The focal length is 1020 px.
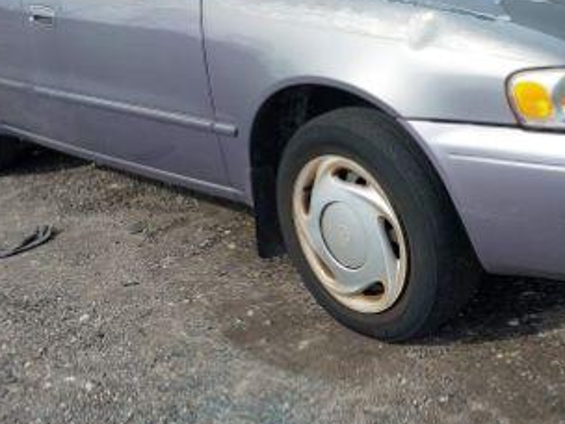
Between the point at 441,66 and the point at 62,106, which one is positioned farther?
the point at 62,106

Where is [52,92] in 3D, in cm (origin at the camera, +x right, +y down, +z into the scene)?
(-89, -47, 407)

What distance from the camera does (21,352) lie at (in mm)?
3327

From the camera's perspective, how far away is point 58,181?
16.3 ft

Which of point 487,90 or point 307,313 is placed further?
point 307,313

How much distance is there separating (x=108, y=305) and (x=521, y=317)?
1398mm

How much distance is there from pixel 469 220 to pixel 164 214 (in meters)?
2.00

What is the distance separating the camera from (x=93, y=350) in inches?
129

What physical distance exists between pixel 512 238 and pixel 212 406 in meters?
0.94

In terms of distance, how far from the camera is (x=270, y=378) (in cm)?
294

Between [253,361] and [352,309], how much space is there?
1.05 feet

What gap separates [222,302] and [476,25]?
139 cm

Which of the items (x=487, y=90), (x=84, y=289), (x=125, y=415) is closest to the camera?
(x=487, y=90)

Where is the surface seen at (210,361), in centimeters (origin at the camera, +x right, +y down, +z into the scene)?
(-20, 43, 308)

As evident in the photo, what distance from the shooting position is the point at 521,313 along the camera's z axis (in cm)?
306

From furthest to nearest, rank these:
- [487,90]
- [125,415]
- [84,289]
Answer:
1. [84,289]
2. [125,415]
3. [487,90]

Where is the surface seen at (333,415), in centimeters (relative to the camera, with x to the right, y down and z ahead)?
(14, 53, 271)

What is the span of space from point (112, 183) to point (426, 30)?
2.57 meters

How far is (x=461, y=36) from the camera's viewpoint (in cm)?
251

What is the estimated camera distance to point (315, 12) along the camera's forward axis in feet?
9.38

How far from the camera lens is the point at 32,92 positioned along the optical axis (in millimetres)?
4225

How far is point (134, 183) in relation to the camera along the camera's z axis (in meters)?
4.79

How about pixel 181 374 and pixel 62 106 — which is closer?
pixel 181 374
